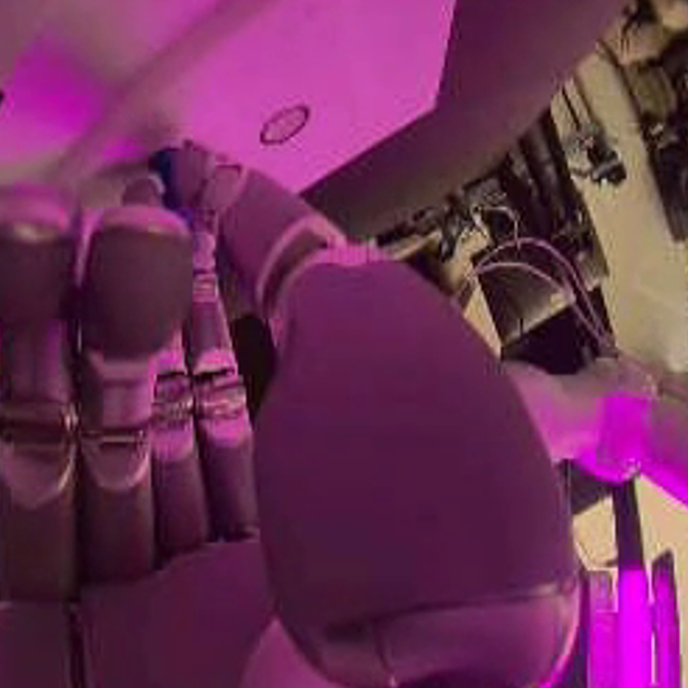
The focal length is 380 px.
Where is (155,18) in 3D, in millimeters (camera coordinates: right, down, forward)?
(-42, -62, 67)

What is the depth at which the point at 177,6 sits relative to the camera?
0.068m

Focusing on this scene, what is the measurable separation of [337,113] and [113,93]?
10.8cm

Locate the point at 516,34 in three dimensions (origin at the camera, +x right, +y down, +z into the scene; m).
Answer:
(0.109, -0.143, 0.185)

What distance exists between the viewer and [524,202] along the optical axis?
0.602 meters

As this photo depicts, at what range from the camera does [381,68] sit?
14.9 cm

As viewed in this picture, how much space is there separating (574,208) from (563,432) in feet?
1.088

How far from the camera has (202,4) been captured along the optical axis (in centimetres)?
7.2

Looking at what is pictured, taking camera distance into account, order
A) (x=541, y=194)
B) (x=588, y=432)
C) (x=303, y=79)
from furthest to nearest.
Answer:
(x=541, y=194)
(x=588, y=432)
(x=303, y=79)

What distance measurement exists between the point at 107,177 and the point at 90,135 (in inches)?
0.77

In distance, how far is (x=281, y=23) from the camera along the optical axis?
0.093m

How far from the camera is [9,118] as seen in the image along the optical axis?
0.197 feet

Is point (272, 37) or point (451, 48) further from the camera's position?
point (451, 48)

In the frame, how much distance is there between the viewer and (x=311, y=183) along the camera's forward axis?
23.6 centimetres

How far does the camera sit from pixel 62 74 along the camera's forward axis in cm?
6.2

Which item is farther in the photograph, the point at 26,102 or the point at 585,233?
the point at 585,233

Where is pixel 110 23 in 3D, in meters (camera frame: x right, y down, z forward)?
(-0.050, -0.058, 0.060)

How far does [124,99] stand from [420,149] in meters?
0.263

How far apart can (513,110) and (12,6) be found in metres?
0.403

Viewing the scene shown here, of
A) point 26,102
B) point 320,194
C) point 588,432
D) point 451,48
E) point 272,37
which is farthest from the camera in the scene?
point 588,432

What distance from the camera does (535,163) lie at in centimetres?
54.5

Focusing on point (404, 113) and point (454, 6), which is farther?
point (404, 113)

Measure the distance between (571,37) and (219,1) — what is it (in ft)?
0.932
